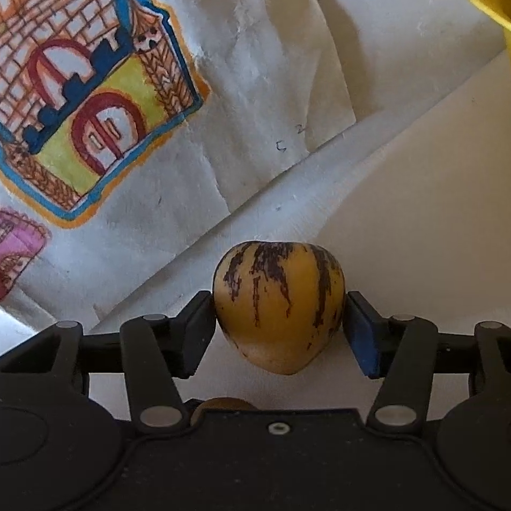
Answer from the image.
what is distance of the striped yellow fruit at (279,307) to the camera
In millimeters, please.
119 millimeters

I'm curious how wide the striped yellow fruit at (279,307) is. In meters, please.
0.042 meters

